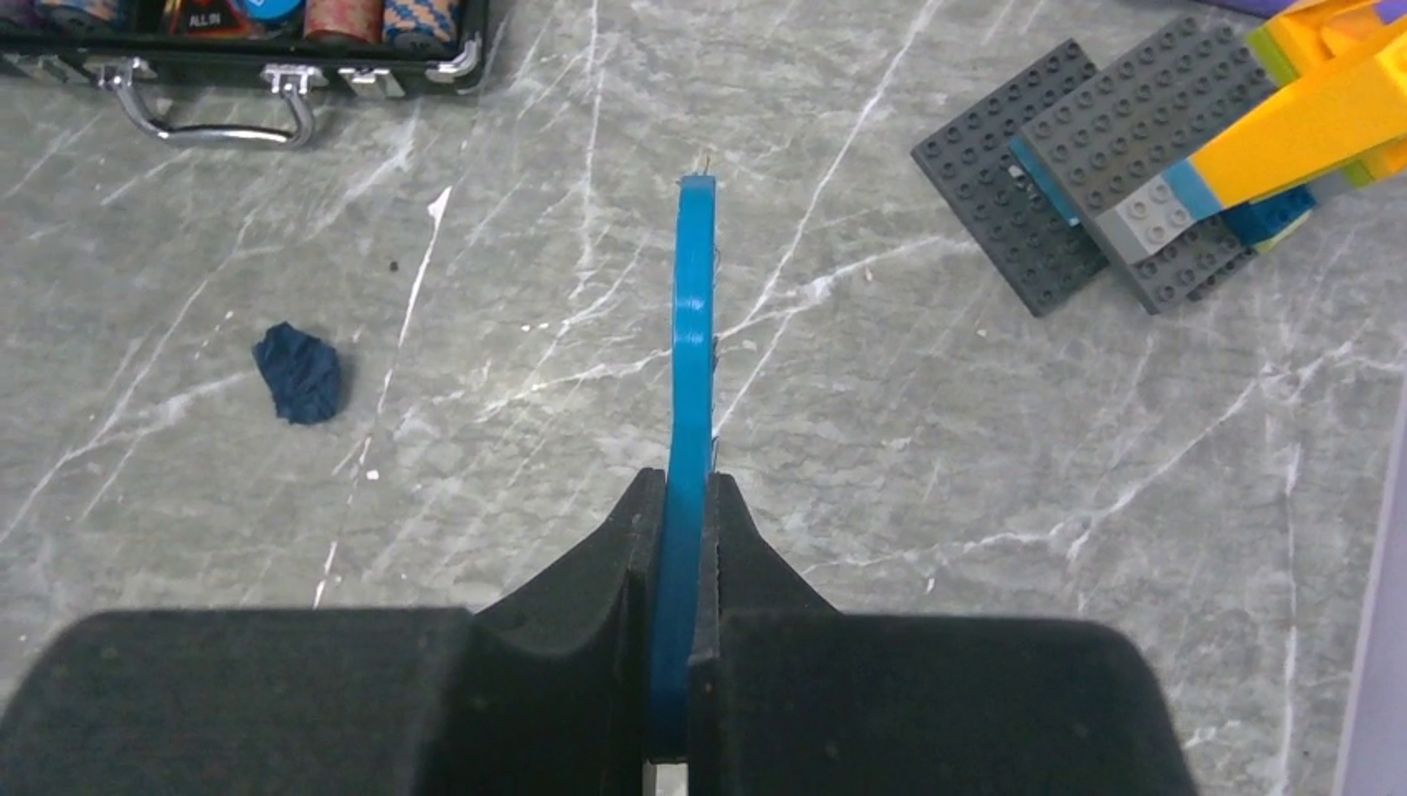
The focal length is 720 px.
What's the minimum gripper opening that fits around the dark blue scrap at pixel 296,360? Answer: Somewhere near 4.3cm.
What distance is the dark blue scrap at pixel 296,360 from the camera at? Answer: The camera is 40.1cm from the dark blue scrap at pixel 296,360.
